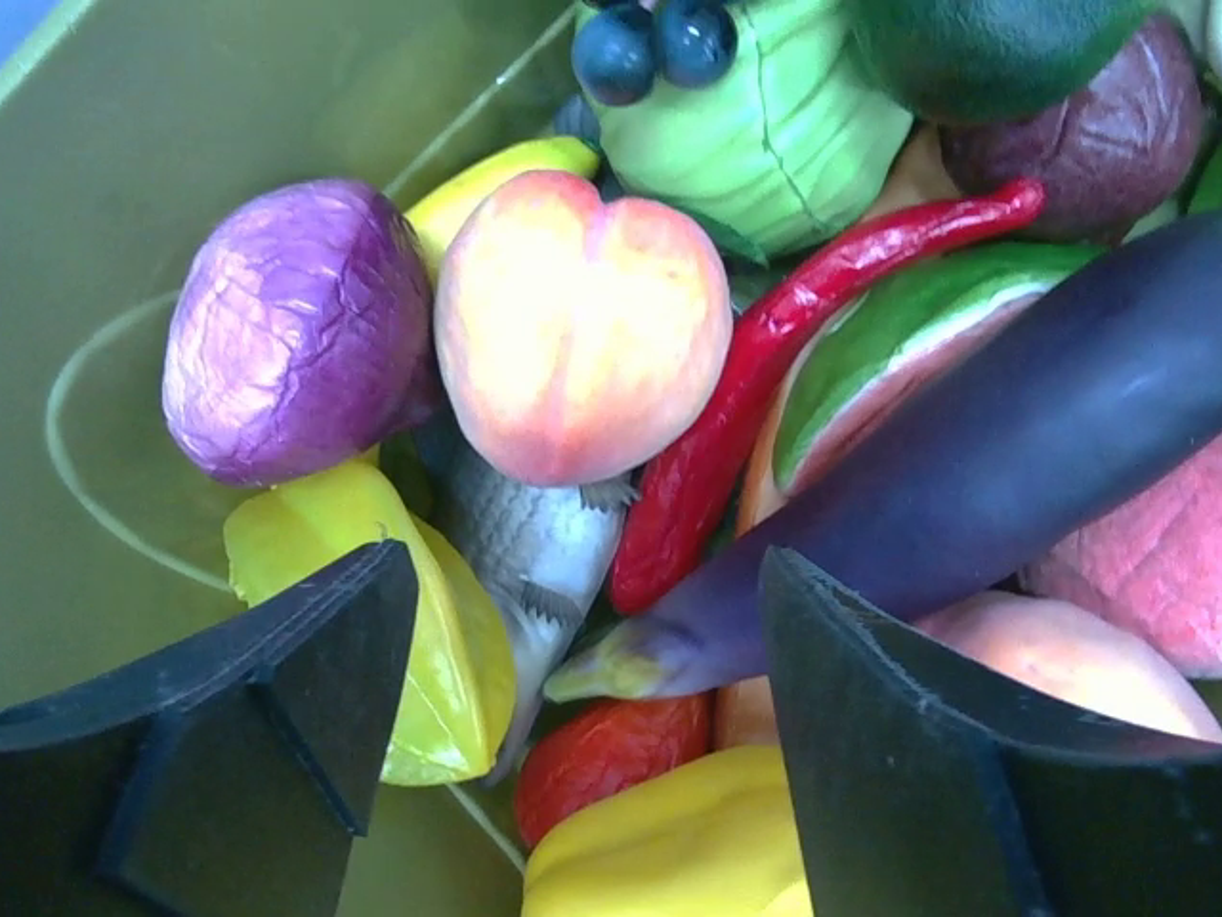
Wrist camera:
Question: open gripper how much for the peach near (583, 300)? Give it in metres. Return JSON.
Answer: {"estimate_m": 0.067}

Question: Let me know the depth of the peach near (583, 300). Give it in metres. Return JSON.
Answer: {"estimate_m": 0.177}

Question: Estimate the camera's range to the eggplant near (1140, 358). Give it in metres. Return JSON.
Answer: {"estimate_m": 0.160}

